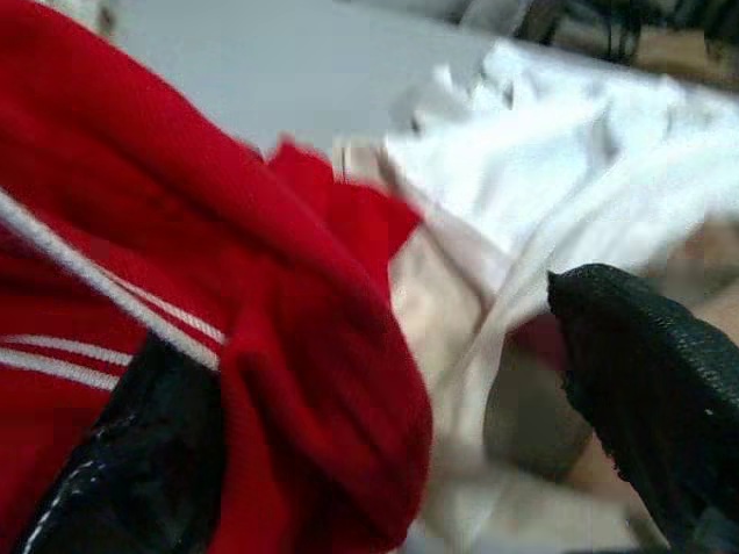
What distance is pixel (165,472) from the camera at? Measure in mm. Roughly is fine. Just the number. 60
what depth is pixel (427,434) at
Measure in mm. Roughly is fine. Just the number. 81
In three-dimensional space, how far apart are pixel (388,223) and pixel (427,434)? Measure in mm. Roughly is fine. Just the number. 164
